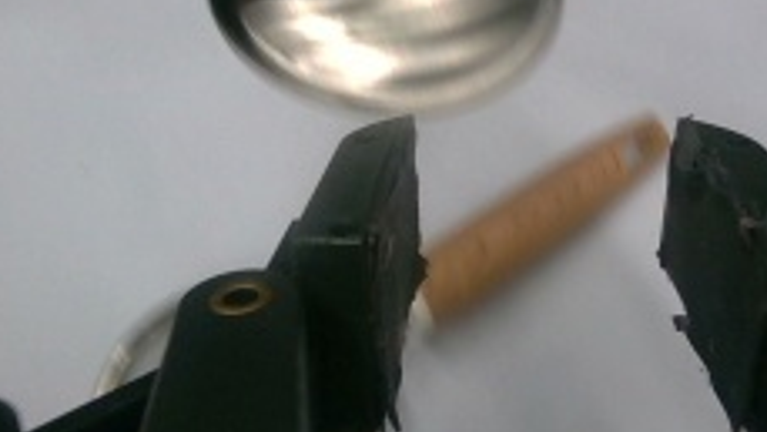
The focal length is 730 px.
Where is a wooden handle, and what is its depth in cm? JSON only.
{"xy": [544, 212], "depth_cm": 23.2}
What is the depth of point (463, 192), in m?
0.26
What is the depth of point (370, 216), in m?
0.08
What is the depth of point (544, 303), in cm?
24.0
